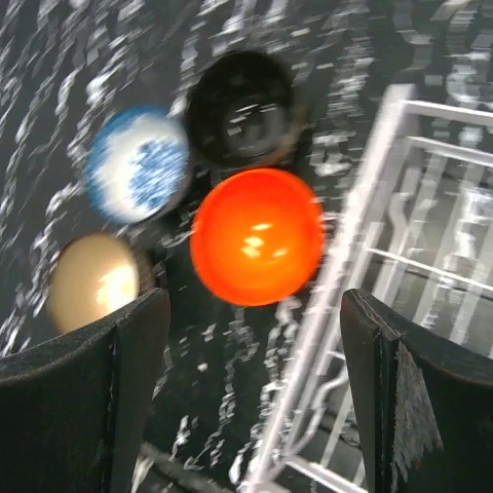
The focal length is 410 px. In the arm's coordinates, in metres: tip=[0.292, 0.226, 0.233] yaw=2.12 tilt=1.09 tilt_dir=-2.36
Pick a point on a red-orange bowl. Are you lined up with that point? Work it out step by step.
Red-orange bowl: at (257, 241)
Going straight down, the gripper lands at: (329, 304)
Error right in the picture ≈ -0.084 m
Error up in the picture ≈ 0.058 m
Picture right, in the arm's axes = (cos(yaw), sin(yaw)) = (cos(2.12), sin(2.12)) = (-0.522, 0.853)
Picture up, in the arm's axes = (-sin(yaw), cos(yaw)) = (-0.853, -0.522)
Move = error right * picture right + error up * picture up = -0.084 * (-0.522, 0.853) + 0.058 * (-0.853, -0.522) = (-0.006, -0.102) m
Goal = tip + move = (0.292, 0.226) + (-0.006, -0.102) = (0.286, 0.124) m
Distance to move = sqrt((-0.006)^2 + (-0.102)^2) = 0.102 m
Lined up (within 0.02 m)? 0.102 >= 0.02, so no
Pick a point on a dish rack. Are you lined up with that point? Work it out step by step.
Dish rack: at (418, 184)
Going straight down, the gripper lands at: (329, 304)
Error right in the picture ≈ 0.053 m
Error up in the picture ≈ 0.104 m
Picture right, in the arm's axes = (cos(yaw), sin(yaw)) = (cos(2.12), sin(2.12)) = (-0.522, 0.853)
Picture up, in the arm's axes = (-sin(yaw), cos(yaw)) = (-0.853, -0.522)
Move = error right * picture right + error up * picture up = 0.053 * (-0.522, 0.853) + 0.104 * (-0.853, -0.522) = (-0.116, -0.009) m
Goal = tip + move = (0.292, 0.226) + (-0.116, -0.009) = (0.176, 0.217) m
Distance to move = sqrt((-0.116)^2 + (-0.009)^2) = 0.116 m
Lined up (within 0.02 m)? 0.116 >= 0.02, so no
